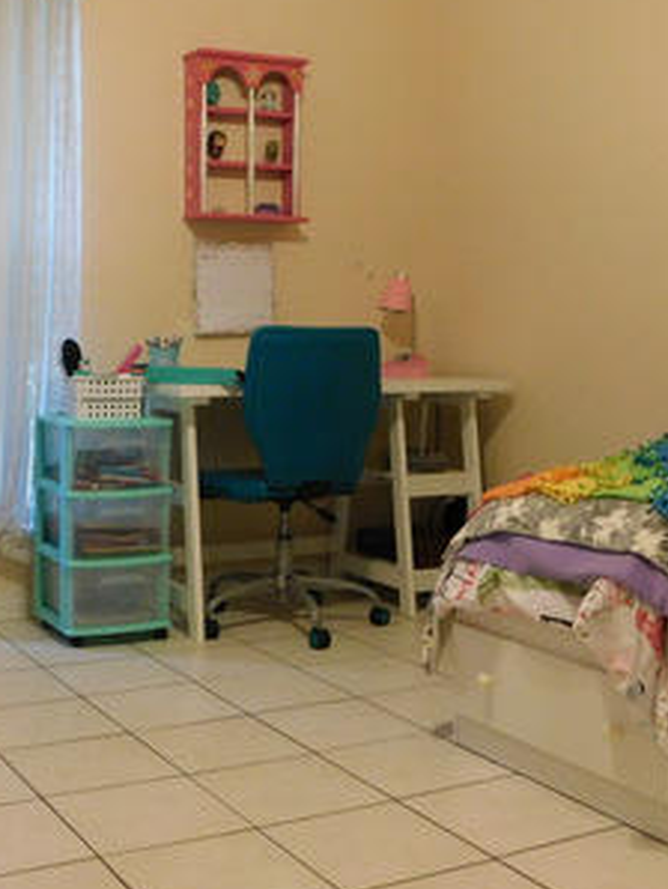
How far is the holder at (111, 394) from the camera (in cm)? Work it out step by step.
Endpoints: (67, 398), (145, 395)
Physical span ≈ 22.9 cm
Span in pixels = √((145 - 67)² + (398 - 395)²) = 78 px
Focal length ≈ 1270 px
Distance from the camera = focal length · physical span / span in pixels = 1270 · 22.9 / 78 = 372.9 cm
